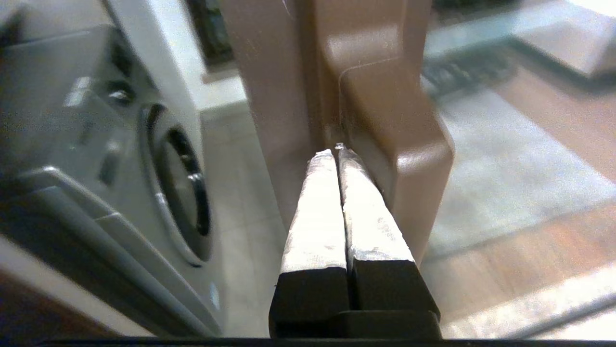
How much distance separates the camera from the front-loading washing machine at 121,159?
0.66 metres
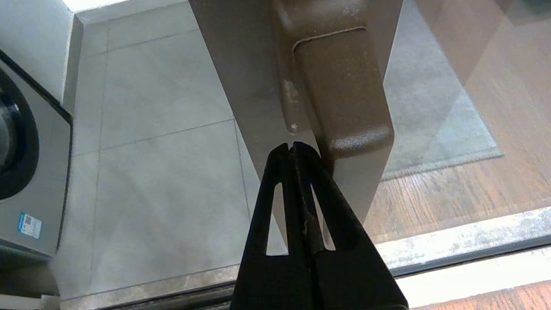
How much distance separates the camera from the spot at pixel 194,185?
1.30 metres
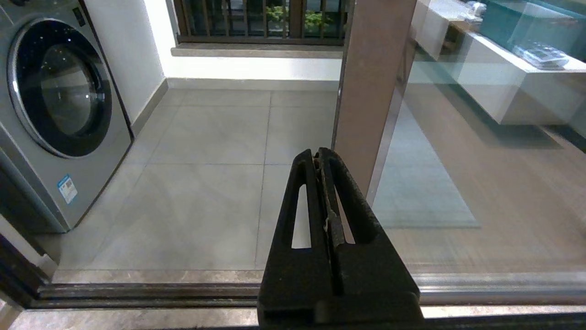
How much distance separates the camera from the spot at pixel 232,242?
1.18 metres
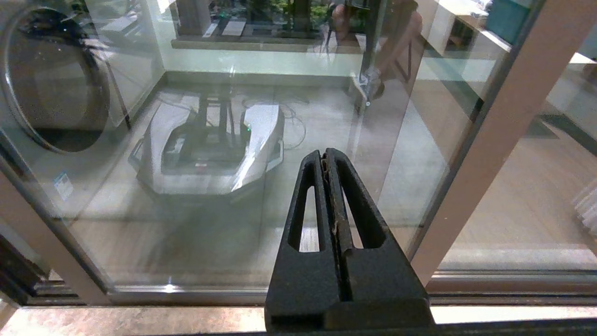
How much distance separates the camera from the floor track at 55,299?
0.97 metres
